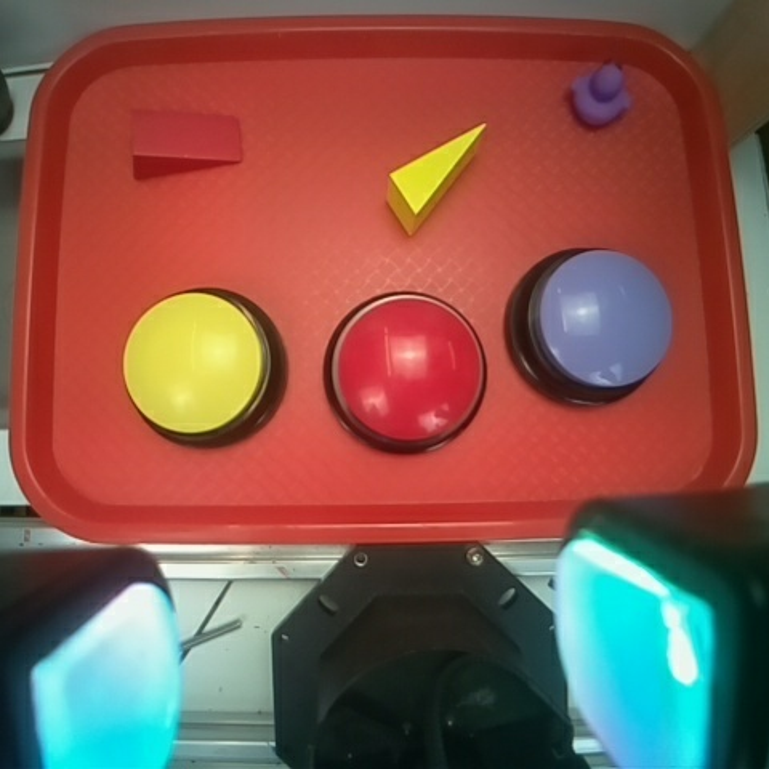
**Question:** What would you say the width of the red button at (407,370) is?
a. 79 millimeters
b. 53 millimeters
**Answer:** a

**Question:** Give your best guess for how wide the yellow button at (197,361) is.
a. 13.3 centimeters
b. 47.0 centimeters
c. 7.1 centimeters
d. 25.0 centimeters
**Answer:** c

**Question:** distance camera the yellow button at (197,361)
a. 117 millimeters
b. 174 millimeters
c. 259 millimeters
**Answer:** c

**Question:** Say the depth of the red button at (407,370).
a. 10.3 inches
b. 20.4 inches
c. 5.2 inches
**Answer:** a

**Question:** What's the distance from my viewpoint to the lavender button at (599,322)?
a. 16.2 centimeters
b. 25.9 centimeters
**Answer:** b

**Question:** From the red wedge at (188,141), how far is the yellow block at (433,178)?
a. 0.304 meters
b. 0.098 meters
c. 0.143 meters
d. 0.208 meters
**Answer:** c

